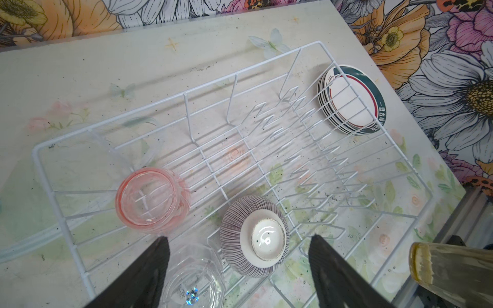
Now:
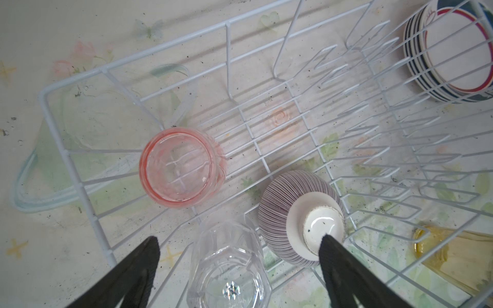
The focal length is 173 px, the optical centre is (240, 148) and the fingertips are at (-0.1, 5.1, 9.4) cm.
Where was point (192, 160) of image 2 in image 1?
[160, 195]
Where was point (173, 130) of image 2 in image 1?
[144, 169]
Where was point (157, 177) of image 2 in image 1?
[129, 210]
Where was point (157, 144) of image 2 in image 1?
[130, 181]
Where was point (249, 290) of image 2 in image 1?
[207, 295]
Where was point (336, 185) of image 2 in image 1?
[282, 204]
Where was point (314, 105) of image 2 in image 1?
[259, 142]
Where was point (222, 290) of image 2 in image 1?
[184, 297]
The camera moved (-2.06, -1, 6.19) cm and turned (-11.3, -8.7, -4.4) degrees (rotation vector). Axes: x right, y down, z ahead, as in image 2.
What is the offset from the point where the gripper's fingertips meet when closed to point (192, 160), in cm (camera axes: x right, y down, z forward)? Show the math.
Match in image 1: (160, 195)
Lens distortion: small, but non-square pixels can throw off triangulation
Estimated depth ≈ 15.1 cm
Right of the camera = (x − centre x) × depth / focal length = (192 − 240) × 15.1 / 173 = -4.2 cm
Down from the camera = (y − centre y) × depth / focal length = (160 − 148) × 15.1 / 173 = 1.0 cm
From the fingertips = (right, down, depth) − fingertips = (-4.2, 1.0, 15.1) − (-0.1, 5.1, 9.4) = (-4.1, -4.1, 5.7) cm
Between the fingers? no
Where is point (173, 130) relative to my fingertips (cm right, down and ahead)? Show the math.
Match in image 1: (144, 169)
Lens distortion: small
With the camera's turn undone = (144, 169) rotated by (11.3, 8.7, 4.4) degrees = (176, 128)
Parallax in x = 176 − 173 = 3 px, too small to triangulate
Estimated depth ≈ 14.5 cm
Right of the camera ≈ -5.5 cm
Down from the camera ≈ -1.4 cm
From the fingertips = (right, down, depth) − fingertips = (-5.5, -1.4, 14.5) − (-0.1, 5.1, 9.4) = (-5.4, -6.5, 5.1) cm
Between the fingers? no
